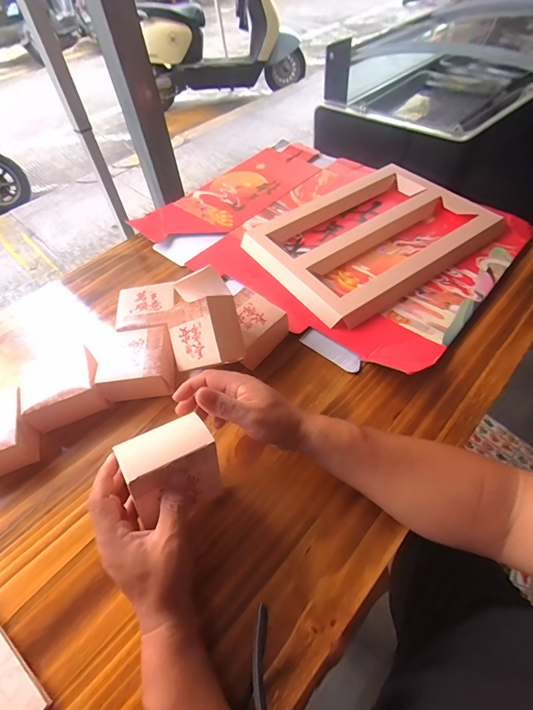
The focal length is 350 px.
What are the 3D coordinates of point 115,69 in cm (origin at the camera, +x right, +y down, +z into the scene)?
(-37.8, -71.5, 88.7)

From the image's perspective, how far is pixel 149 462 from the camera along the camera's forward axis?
0.316 meters

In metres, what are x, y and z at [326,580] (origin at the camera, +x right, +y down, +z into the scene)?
(0.062, 0.232, 0.364)

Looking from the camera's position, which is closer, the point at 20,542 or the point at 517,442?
the point at 20,542

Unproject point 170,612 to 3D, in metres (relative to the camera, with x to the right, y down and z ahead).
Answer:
(-0.079, 0.212, 0.292)

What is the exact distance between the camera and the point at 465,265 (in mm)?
604

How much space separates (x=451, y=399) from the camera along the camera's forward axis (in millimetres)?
474

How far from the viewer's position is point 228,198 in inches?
31.08

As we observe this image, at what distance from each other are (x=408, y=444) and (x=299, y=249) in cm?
42.4

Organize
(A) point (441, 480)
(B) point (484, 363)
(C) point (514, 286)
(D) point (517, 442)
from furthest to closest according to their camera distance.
(D) point (517, 442) → (C) point (514, 286) → (B) point (484, 363) → (A) point (441, 480)

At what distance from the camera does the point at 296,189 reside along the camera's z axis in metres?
0.795

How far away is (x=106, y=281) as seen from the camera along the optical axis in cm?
66.2

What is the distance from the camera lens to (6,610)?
0.360m

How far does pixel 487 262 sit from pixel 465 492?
17.31 inches

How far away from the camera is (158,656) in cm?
27.8

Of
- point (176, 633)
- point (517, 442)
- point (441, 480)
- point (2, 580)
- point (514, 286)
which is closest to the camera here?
point (176, 633)

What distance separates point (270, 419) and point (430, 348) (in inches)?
11.51

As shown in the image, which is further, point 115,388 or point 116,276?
point 116,276

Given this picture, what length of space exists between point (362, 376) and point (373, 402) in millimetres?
42

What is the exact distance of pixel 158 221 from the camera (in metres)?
0.734

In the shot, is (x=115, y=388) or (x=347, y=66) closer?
(x=115, y=388)

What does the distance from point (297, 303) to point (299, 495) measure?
0.299m

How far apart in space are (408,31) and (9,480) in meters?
1.440
